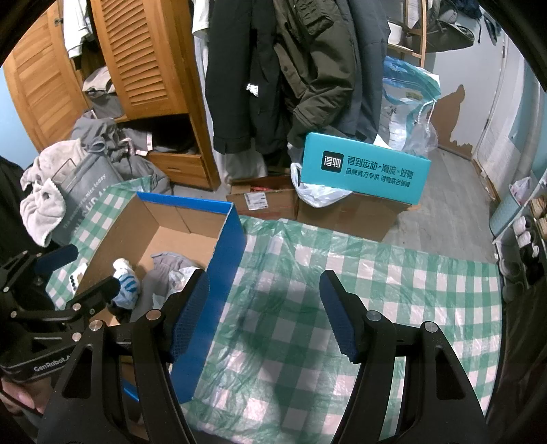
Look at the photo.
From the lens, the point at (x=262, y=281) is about 33.3 cm away.
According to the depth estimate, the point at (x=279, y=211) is 81.1 cm from the camera.
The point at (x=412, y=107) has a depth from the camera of 36.1 cm.
